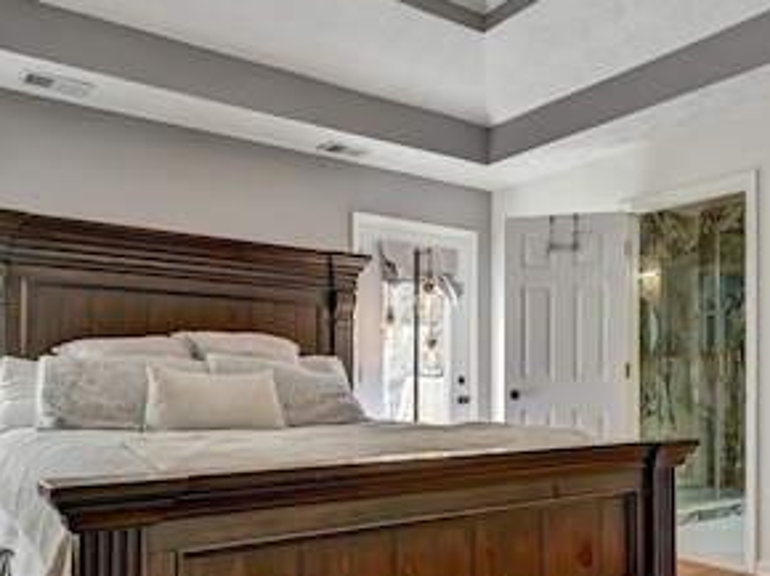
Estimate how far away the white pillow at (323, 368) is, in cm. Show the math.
Edges: (299, 359), (351, 382)
True size ≈ 32.1 cm
Size in pixels = sqrt((351 - 299)^2 + (382 - 359)^2) = 57 px
Focal length ≈ 730 px
Depth = focal length * true size / size in pixels = 730 * 32.1 / 57 = 411.1 cm
